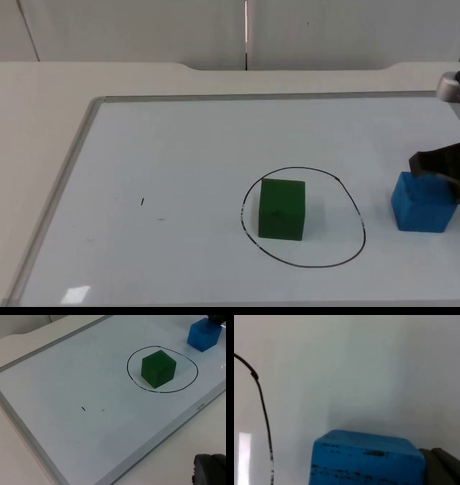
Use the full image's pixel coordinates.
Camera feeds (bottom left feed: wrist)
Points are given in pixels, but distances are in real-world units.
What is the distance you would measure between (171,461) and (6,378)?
40.7 cm

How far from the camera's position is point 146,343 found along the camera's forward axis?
630 millimetres

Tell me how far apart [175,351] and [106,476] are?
35.1 cm

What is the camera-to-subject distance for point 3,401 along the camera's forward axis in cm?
53.1

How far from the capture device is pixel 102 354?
0.61 meters

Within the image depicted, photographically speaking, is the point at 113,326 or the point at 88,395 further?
the point at 113,326

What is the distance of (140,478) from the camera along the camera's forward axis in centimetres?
40.2

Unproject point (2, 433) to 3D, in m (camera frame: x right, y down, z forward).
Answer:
(-0.208, 0.064, 0.476)

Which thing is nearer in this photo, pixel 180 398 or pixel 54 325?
pixel 180 398

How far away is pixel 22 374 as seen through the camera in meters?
0.58

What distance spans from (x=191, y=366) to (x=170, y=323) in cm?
17.9

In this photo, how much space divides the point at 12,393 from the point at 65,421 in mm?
150

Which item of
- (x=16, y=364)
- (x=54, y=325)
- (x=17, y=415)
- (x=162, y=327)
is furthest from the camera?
(x=54, y=325)

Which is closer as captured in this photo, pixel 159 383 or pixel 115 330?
pixel 159 383

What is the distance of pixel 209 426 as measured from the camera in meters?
0.46

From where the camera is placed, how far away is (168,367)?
0.50m

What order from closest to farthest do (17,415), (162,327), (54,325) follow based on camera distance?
(17,415), (162,327), (54,325)

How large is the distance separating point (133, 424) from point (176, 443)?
8.4cm

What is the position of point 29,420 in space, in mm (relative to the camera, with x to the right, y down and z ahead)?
(-164, 41, 492)

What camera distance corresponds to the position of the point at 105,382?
1.795 feet

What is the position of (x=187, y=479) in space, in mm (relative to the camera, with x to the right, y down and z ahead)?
(117, 126, 396)

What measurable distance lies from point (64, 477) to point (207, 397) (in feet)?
1.03

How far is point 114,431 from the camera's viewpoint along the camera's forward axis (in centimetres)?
46.1
